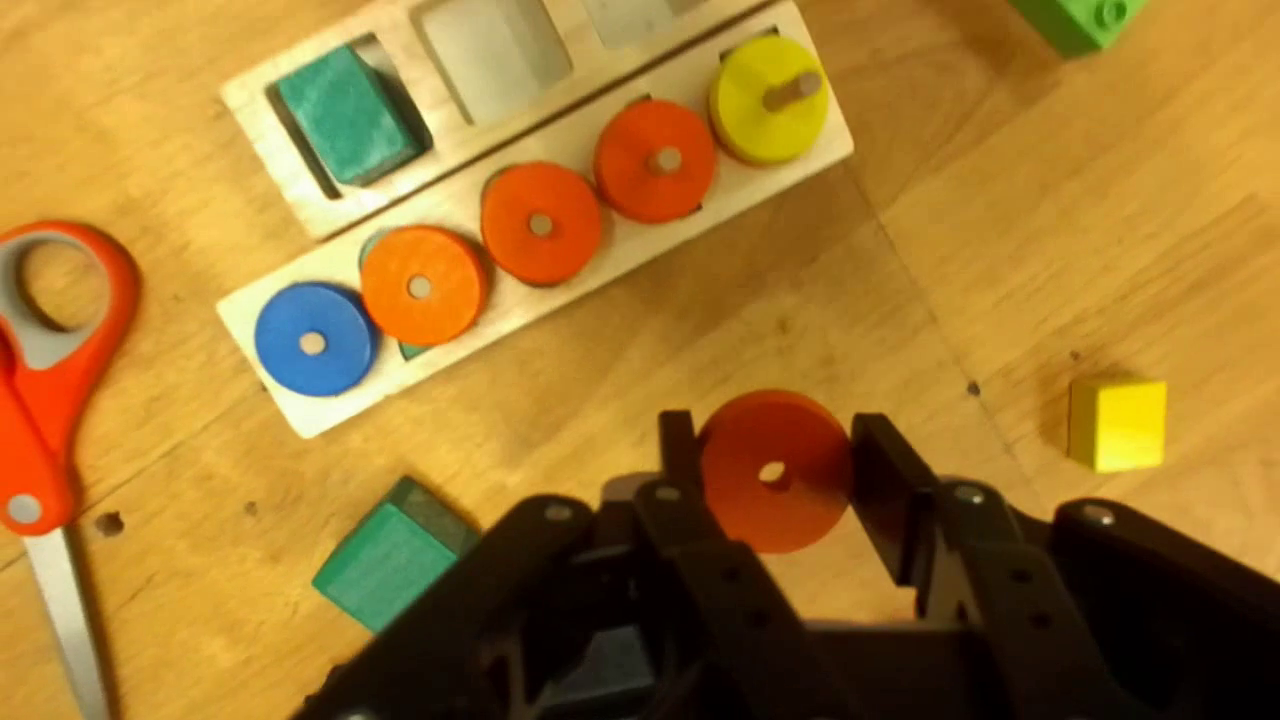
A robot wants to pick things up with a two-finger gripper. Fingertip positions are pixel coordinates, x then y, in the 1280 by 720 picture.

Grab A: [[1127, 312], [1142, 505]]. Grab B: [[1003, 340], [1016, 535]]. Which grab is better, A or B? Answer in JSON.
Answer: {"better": "A", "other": "misses"}

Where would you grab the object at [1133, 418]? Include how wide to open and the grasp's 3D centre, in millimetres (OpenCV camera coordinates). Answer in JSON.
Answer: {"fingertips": [[1102, 482], [1106, 351]], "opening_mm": 52, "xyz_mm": [177, 21, 281]}

